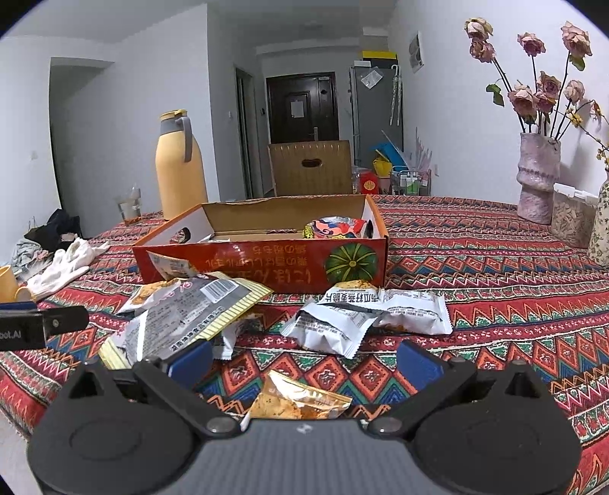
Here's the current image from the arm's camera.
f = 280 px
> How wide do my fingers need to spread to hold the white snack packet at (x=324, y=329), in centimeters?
Approximately 3.9 cm
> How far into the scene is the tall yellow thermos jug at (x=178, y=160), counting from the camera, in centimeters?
Approximately 64.7 cm
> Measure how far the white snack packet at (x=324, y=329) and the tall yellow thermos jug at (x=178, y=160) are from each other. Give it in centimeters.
Approximately 64.3 cm
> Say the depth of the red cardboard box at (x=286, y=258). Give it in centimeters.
Approximately 30.6 cm
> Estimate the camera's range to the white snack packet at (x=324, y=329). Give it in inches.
Approximately 9.0 in
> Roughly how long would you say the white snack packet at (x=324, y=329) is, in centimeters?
Approximately 6.6 cm
